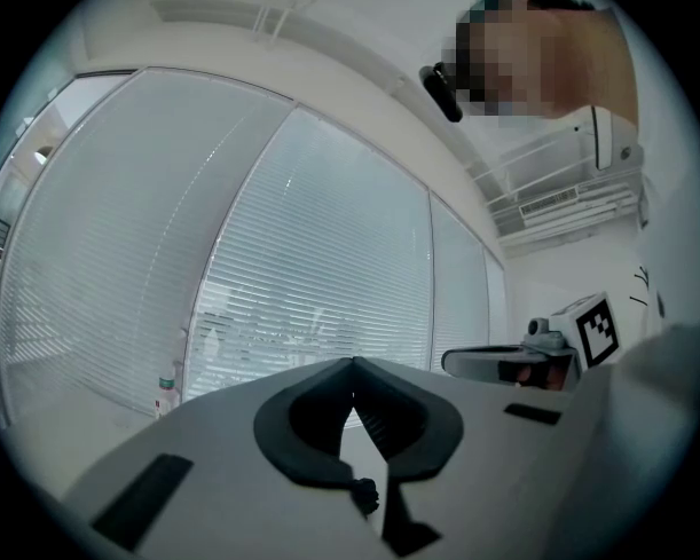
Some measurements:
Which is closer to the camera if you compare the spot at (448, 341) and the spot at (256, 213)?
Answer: The spot at (256, 213)
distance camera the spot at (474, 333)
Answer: 1.219 m
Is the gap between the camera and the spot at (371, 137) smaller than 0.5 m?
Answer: No
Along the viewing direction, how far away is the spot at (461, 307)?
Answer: 1.144 m
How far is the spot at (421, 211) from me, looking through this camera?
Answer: 1.067 m
